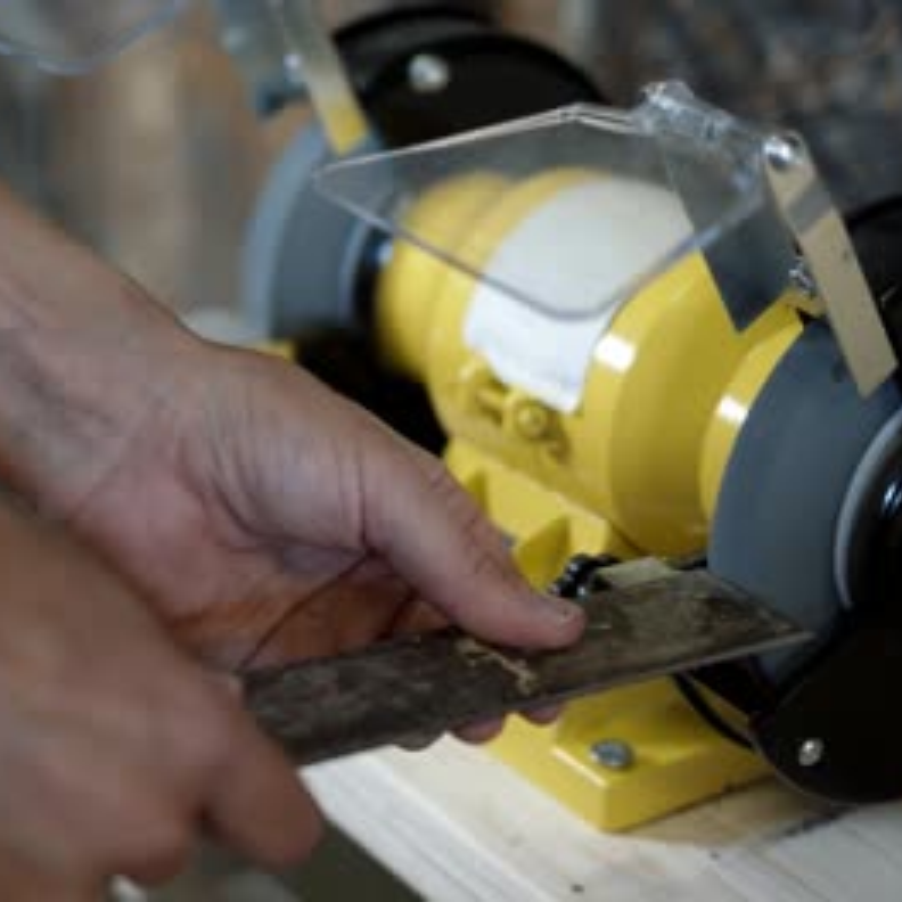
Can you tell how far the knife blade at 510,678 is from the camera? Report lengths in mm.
Looks like 707 mm.

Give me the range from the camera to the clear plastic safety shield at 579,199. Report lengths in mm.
It's about 829 mm away.

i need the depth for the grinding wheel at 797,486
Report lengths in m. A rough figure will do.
Close to 0.75 m.

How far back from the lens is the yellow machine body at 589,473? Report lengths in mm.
It's about 811 mm away.

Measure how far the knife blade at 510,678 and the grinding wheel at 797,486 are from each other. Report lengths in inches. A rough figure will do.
It's about 4 in.

